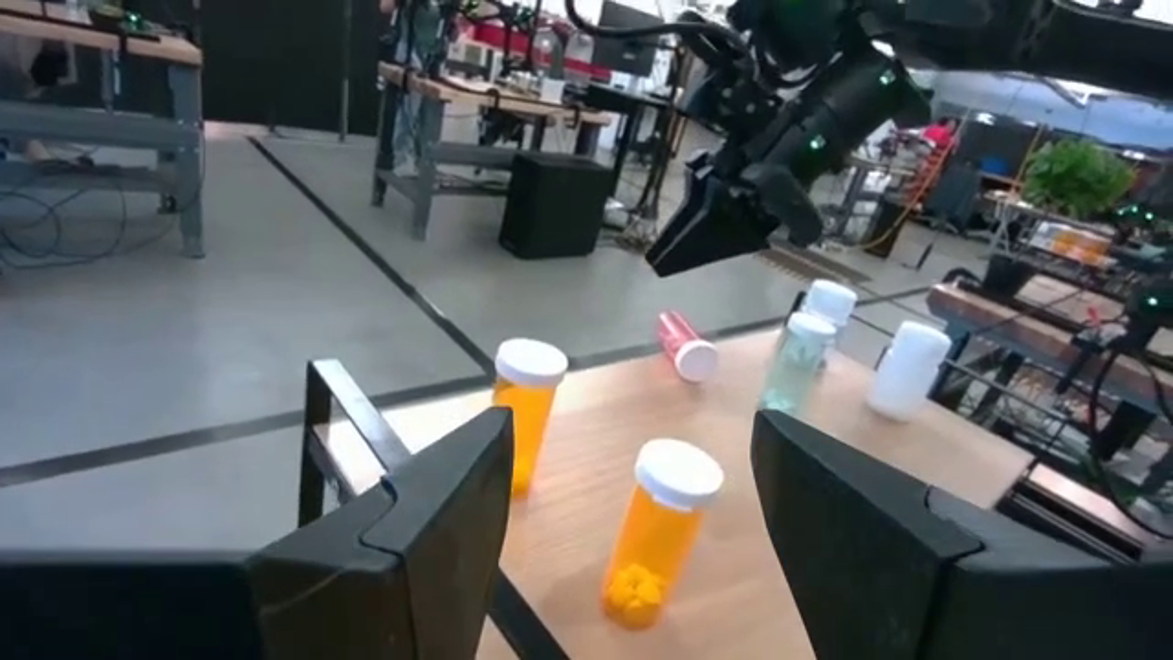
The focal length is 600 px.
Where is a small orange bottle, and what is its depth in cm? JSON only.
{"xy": [679, 470], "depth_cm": 18.1}
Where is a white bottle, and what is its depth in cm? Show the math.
Location: (909, 367)
Edge pixels: (886, 417), (928, 327)
Apparent size = √((928 − 886)² + (417 − 327)²) = 99 px
Actual size ≈ 6.4 cm
Depth = focal length × actual size / apparent size = 600 × 6.4 / 99 = 38.8 cm
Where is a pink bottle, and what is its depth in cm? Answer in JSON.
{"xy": [690, 351], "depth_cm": 39.0}
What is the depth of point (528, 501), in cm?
24.2
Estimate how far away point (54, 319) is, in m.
1.89
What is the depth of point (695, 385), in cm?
37.4
